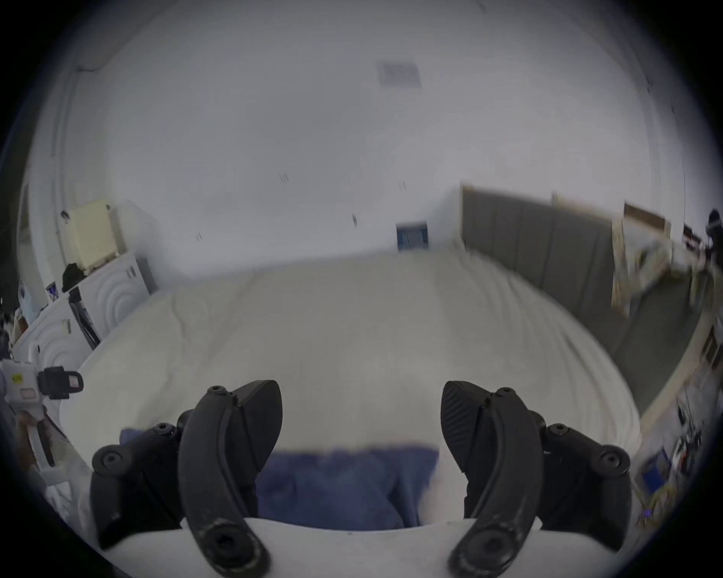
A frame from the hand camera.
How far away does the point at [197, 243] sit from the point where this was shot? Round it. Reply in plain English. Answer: The depth is 110 centimeters.
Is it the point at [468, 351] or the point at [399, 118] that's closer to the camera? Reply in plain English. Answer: The point at [468, 351], it seems.
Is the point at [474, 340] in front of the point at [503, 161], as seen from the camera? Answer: yes
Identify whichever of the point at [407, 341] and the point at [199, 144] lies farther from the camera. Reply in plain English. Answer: The point at [199, 144] is further.
